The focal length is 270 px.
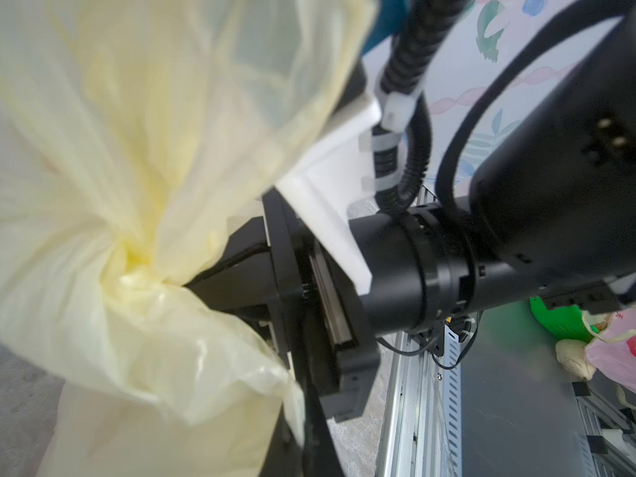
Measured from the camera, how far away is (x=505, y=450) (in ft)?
1.431

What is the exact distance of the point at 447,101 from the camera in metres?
0.582

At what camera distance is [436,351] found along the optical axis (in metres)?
0.440

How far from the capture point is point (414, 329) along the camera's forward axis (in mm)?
125

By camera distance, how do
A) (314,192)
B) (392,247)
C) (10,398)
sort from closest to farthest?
(314,192), (392,247), (10,398)

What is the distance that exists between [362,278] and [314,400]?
0.042 meters

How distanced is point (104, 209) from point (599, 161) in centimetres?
12.2

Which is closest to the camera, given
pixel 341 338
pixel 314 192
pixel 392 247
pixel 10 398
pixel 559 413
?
pixel 314 192

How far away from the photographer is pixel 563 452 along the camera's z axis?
0.516 meters

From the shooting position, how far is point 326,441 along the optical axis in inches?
2.61

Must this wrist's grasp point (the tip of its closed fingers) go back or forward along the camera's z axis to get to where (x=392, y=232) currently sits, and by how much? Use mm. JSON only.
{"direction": "forward", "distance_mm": 29}

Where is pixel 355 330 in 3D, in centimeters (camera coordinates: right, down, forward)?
(1.2, 2.9, 9.0)

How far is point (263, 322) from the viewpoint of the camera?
11.1 cm

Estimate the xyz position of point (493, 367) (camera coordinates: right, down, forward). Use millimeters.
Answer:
(322, 224, 511)

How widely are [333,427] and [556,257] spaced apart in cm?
29.3

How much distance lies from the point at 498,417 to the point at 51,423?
0.590 meters

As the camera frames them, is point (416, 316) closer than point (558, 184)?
No

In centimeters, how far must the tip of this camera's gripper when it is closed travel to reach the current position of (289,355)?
1.6

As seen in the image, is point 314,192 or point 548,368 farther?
point 548,368

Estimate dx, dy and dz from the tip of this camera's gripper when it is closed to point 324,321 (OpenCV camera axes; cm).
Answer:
(0.8, -2.3, 0.4)

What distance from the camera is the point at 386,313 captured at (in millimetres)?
115

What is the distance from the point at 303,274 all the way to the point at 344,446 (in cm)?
28.3

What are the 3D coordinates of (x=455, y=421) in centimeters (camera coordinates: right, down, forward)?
(20.3, 25.6, 40.6)

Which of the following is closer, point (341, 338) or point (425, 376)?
point (341, 338)

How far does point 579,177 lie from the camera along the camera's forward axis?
0.079 metres

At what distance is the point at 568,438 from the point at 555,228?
0.715 meters

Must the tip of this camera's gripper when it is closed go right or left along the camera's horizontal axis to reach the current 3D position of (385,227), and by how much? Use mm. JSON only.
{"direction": "right", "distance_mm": 37}
